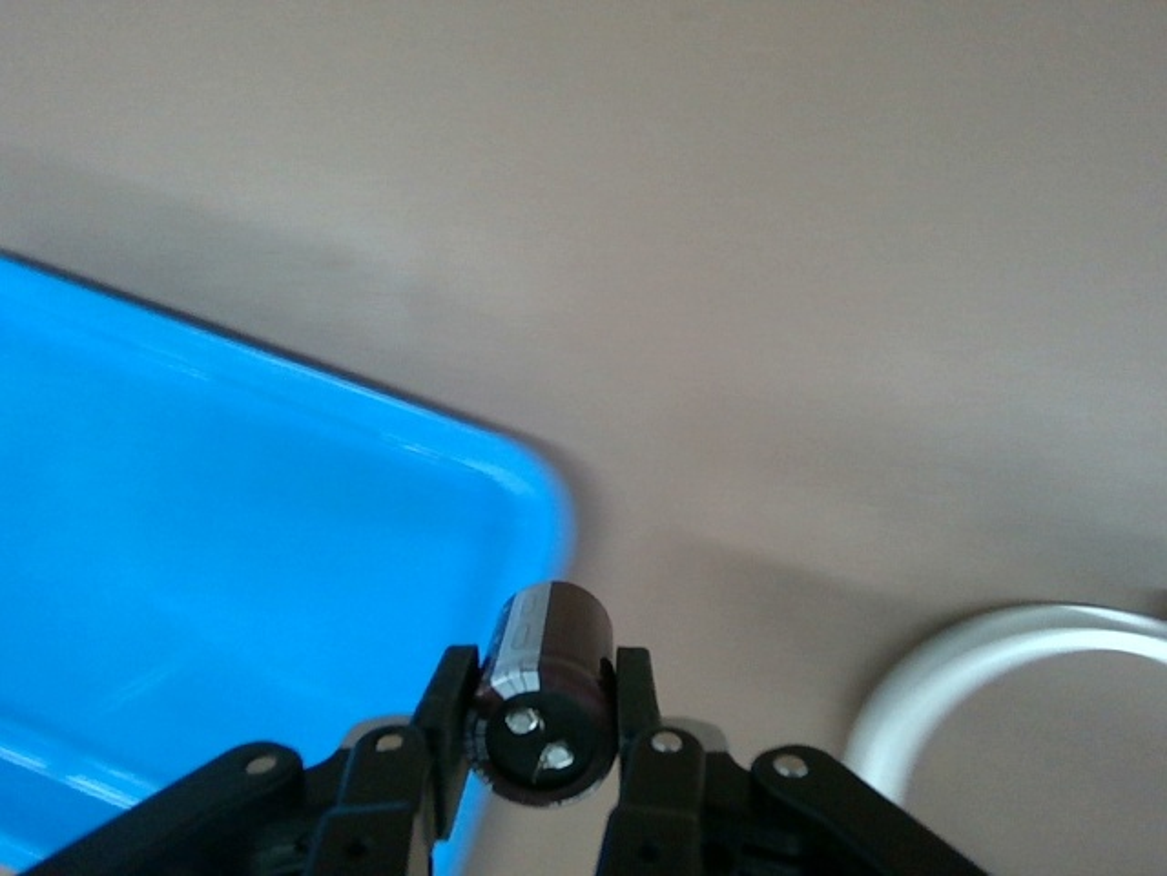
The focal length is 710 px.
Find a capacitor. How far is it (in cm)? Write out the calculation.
Position in the image: (542, 692)
Edges: (475, 693), (615, 693)
Apparent span = 615 - 475 = 140 px
Physical span ≈ 2.8 cm
Depth = focal length * physical span / apparent span = 710 * 2.8 / 140 = 14.2 cm
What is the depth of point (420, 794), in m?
0.104
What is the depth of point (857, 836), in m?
0.094
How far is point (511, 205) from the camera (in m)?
0.285
